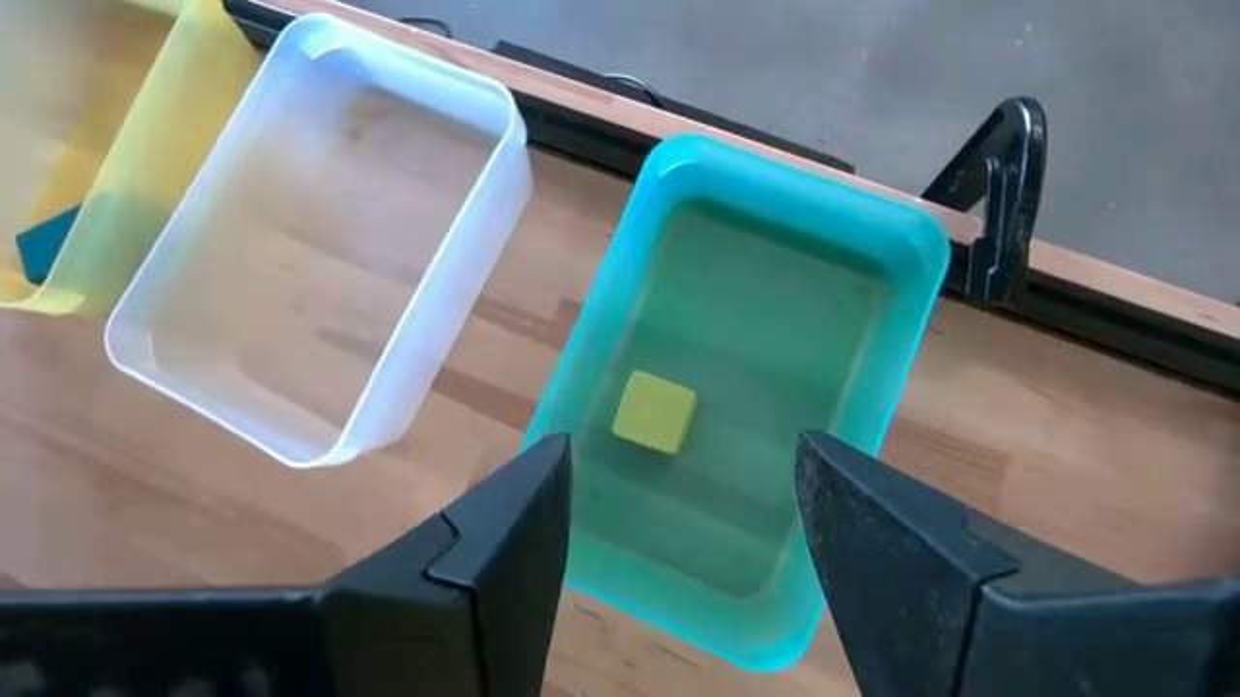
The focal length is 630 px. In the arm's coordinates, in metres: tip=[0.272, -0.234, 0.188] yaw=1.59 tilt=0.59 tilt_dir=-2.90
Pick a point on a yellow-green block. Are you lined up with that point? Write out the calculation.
Yellow-green block: at (655, 411)
Where the gripper would land: (714, 477)
Offset right in the image ≈ -0.024 m
Offset up in the image ≈ 0.028 m
Image right, in the arm's axes = (cos(yaw), sin(yaw)) = (cos(1.59), sin(1.59)) = (-0.019, 1.000)
Image up, in the arm's axes = (-sin(yaw), cos(yaw)) = (-1.000, -0.019)
Move = offset right × image right + offset up × image up = -0.024 × (-0.019, 1.000) + 0.028 × (-1.000, -0.019) = (-0.028, -0.025) m
Goal = tip + move = (0.272, -0.234) + (-0.028, -0.025) = (0.244, -0.259) m
Length of the move = √((-0.028)² + (-0.025)²) = 0.038 m
Lined up (within 0.02 m)? 0.038 ≥ 0.02, so no
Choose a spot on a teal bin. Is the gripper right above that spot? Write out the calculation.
Teal bin: at (882, 252)
Where the gripper would land: (714, 477)
Offset right in the image ≈ 0.080 m
Offset up in the image ≈ 0.102 m
Image right, in the arm's axes = (cos(yaw), sin(yaw)) = (cos(1.59), sin(1.59)) = (-0.019, 1.000)
Image up, in the arm's axes = (-sin(yaw), cos(yaw)) = (-1.000, -0.019)
Move = offset right × image right + offset up × image up = 0.080 × (-0.019, 1.000) + 0.102 × (-1.000, -0.019) = (-0.104, 0.078) m
Goal = tip + move = (0.272, -0.234) + (-0.104, 0.078) = (0.168, -0.156) m
Length of the move = √((-0.104)² + 0.078²) = 0.130 m
Lined up (within 0.02 m)? 0.130 ≥ 0.02, so no
